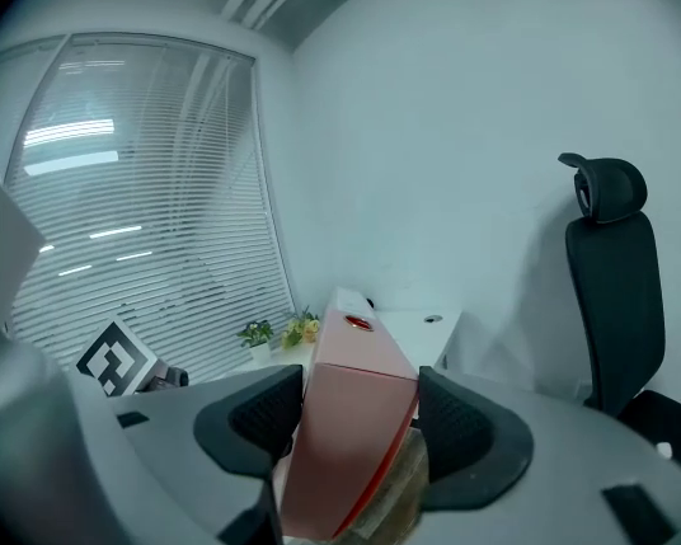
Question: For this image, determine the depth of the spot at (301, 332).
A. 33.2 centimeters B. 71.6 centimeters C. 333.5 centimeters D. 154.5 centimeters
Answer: B

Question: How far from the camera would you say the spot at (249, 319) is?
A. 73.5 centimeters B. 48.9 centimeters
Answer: A

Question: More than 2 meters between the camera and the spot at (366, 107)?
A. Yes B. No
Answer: B

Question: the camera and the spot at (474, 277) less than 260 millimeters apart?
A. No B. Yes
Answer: A

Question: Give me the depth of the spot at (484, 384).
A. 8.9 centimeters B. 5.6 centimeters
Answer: B

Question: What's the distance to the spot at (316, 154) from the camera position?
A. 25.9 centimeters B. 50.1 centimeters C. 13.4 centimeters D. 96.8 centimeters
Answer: D

